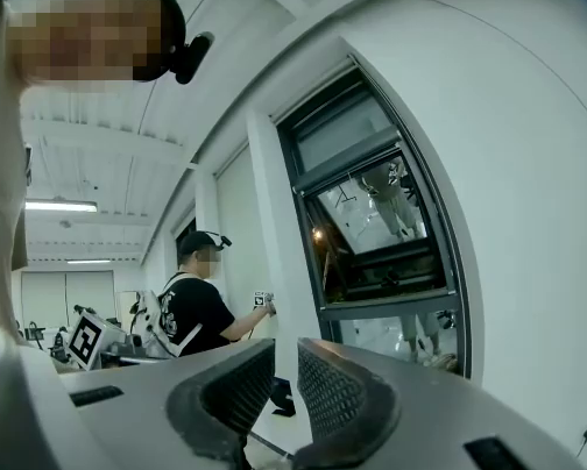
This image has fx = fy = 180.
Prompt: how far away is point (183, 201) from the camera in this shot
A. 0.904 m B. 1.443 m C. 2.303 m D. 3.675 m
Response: C. 2.303 m

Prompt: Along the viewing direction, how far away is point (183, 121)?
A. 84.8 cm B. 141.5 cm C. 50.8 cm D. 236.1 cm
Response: B. 141.5 cm

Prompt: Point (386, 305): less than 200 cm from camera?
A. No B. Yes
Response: B. Yes

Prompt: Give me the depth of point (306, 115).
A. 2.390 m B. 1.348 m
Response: B. 1.348 m

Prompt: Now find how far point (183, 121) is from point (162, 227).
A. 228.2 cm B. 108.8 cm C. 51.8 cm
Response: A. 228.2 cm

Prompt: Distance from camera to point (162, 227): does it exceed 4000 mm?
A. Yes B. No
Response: B. No

